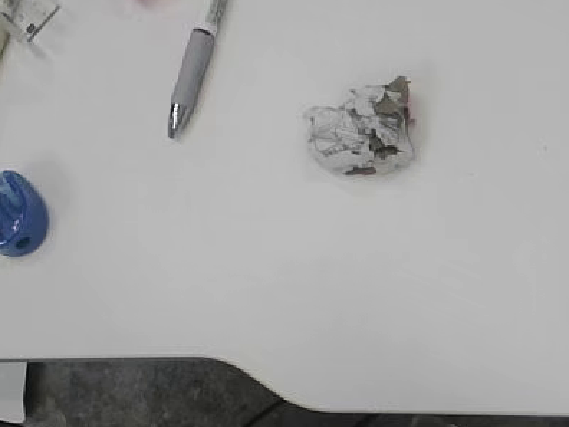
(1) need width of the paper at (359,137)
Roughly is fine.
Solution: I'd say 4 centimeters.
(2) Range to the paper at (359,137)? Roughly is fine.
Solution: Close to 30 centimeters.
